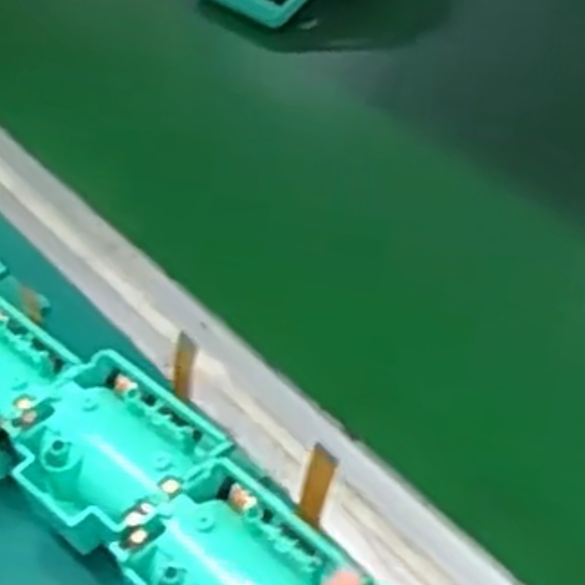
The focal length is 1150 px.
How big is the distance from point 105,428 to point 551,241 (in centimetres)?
42.0

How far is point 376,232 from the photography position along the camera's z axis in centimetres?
80.1

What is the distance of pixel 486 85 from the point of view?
777 millimetres

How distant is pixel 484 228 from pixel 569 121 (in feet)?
0.30

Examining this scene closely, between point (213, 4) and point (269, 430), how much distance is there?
0.36 metres

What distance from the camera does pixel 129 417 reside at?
0.45 m

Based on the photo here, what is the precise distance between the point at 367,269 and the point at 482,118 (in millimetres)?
130

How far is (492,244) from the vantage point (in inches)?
30.97

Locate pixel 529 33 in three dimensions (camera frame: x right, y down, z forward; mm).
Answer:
(158, -173, 765)

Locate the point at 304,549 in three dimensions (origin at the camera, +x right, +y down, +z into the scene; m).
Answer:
(0.004, 0.089, 0.409)

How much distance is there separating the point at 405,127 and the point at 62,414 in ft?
1.35

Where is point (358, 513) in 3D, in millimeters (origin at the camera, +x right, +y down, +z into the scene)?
(25, 85, 454)

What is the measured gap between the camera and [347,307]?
807mm

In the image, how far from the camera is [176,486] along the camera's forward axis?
16.71 inches

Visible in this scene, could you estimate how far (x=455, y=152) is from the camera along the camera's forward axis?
78.6 cm

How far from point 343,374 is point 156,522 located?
1.336ft

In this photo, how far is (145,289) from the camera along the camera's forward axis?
0.56 metres

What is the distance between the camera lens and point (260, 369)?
516 millimetres
